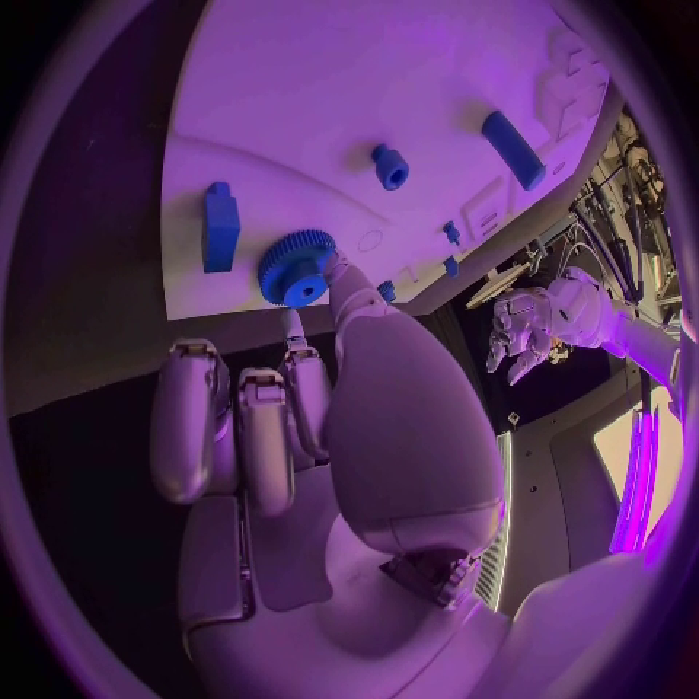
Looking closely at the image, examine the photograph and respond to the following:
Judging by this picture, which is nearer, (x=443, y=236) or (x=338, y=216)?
(x=338, y=216)

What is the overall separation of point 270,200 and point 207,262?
0.04 m

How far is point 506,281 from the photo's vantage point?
3.897 feet

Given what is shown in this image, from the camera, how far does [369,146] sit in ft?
0.23

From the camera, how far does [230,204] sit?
6.1 cm

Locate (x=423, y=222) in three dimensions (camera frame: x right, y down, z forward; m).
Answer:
(0.072, -0.094, 0.159)

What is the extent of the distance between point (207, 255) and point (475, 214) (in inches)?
9.19

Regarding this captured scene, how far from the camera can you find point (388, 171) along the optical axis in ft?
0.22

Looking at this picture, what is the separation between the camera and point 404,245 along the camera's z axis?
0.18 metres

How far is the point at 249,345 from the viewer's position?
0.779ft

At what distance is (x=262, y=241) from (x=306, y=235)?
27mm

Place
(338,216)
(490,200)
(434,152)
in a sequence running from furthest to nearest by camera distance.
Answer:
1. (490,200)
2. (338,216)
3. (434,152)

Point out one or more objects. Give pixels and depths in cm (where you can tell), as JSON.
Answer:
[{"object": "gear", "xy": [297, 270], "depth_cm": 11.8}, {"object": "round peg", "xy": [513, 150]}, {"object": "blue block", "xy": [220, 226], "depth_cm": 5.7}]

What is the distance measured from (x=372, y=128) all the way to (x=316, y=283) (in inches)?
3.30

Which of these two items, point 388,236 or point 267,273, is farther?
point 388,236

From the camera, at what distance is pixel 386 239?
0.534ft

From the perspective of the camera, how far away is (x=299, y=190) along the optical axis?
3.35 inches

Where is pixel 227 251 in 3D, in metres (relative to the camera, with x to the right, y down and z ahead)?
(-0.047, -0.031, 0.067)
